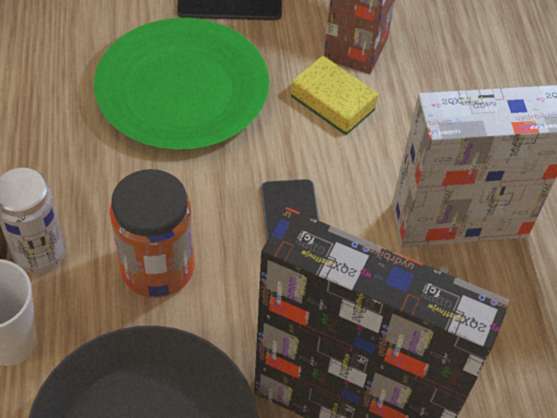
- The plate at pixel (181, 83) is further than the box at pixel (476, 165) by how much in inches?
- Roughly 10 in.
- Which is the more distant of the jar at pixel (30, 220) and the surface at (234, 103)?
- The surface at (234, 103) is the more distant one.
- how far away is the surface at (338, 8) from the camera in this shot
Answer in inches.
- Estimated at 50 in.
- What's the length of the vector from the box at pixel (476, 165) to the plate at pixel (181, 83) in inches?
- It comes to 18 in.
